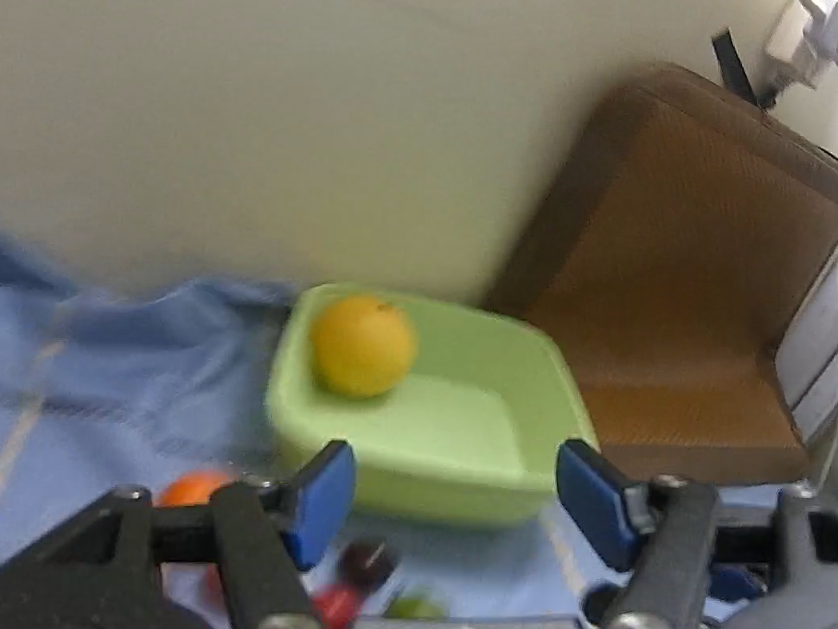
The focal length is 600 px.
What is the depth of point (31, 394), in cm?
25.9
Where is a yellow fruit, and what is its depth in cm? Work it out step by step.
Location: (363, 337)
Endpoints: (356, 295), (373, 396)
Span in the image = sqrt((373 - 356)**2 + (396 - 295)**2) = 102 px
Actual span ~ 6.3 cm
Depth = focal length * actual span / span in the image = 600 * 6.3 / 102 = 37.1 cm
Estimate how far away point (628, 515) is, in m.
0.101
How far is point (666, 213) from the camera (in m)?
0.418
